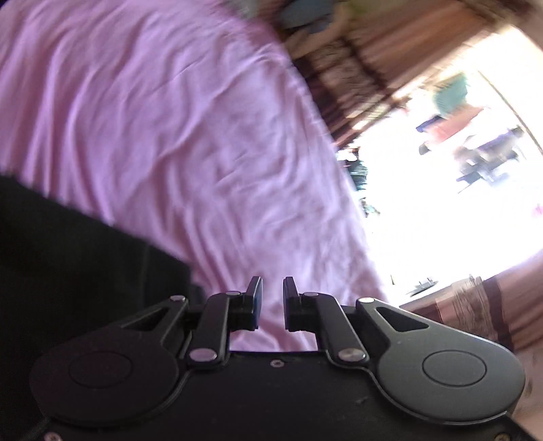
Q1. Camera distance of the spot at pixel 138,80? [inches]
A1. Its depth is about 12.4 in.

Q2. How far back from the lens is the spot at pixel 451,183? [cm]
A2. Somewhere near 201.0 cm.

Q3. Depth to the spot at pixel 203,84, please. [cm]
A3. The camera is 46.6 cm from the spot at pixel 203,84.

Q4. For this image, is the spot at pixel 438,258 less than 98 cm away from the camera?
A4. no

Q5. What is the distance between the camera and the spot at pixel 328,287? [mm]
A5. Looks like 458 mm.

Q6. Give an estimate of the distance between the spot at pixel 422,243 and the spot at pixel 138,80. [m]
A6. About 2.563 m apart.

